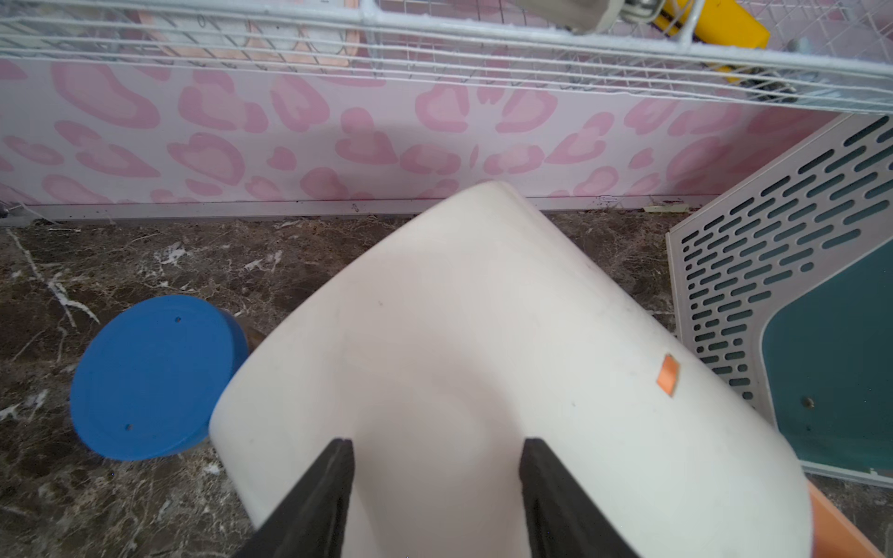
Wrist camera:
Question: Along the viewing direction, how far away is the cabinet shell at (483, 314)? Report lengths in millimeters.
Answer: roughly 116 millimetres

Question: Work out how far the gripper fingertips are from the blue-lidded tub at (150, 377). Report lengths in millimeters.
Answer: roughly 134 millimetres

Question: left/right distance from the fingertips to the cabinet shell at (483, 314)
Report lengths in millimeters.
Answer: right: 17 millimetres

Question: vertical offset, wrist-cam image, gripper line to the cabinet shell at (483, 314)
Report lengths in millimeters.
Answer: up: 24 millimetres

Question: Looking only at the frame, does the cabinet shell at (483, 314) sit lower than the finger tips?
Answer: no

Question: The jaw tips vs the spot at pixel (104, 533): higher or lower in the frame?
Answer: higher

